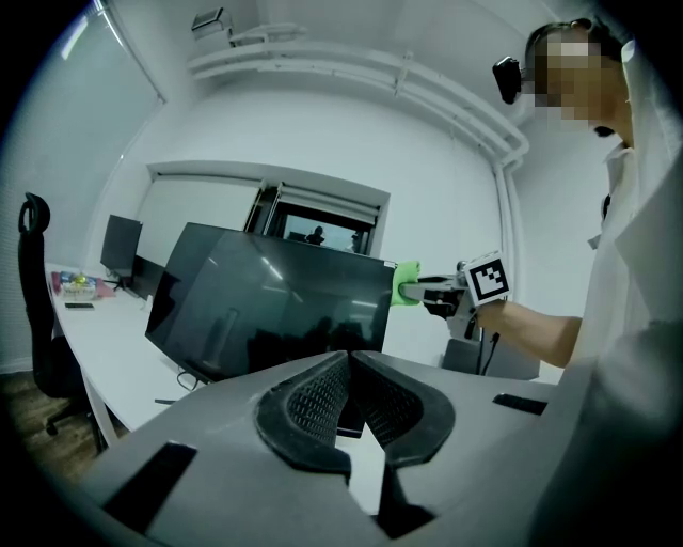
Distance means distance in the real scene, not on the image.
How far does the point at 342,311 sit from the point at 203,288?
0.333 m

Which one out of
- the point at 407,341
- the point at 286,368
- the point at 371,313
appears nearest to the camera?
the point at 286,368

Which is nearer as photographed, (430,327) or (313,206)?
(430,327)

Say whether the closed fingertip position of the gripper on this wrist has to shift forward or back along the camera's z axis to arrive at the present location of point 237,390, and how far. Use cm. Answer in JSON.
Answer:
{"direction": "back", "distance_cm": 5.6}

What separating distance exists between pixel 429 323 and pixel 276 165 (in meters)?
1.302

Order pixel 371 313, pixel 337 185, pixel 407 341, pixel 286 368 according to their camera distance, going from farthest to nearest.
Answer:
pixel 337 185 > pixel 407 341 > pixel 371 313 > pixel 286 368

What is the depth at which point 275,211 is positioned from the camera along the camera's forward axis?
104.0 cm

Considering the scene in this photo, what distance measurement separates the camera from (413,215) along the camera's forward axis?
2.995ft

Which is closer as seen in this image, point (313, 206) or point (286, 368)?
point (286, 368)

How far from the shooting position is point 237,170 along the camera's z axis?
88.3cm

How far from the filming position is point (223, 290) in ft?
1.020

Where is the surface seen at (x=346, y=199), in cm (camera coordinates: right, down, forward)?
(0.4, -50.8, 105.2)

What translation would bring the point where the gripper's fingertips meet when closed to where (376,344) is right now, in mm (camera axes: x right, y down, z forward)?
(50, 83, 179)

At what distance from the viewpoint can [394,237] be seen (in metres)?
0.875

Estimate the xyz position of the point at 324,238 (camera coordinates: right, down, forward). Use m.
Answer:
(-0.148, -0.243, 1.126)

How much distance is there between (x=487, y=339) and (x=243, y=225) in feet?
4.602

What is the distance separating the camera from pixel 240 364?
268 mm

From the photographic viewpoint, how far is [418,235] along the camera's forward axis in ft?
2.953

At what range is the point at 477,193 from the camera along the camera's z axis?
1042mm

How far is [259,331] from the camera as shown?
29.0 centimetres

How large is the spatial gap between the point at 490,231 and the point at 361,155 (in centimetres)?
114.6

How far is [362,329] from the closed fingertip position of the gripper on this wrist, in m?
0.197

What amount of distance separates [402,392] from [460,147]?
1930 millimetres

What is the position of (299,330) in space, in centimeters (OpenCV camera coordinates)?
(-8.9, 11.2, 29.4)

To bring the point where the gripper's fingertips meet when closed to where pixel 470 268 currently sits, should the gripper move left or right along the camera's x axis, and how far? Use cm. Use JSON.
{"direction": "right", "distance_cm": 18.1}

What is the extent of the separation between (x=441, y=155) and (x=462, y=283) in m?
1.398

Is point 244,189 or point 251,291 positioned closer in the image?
point 251,291
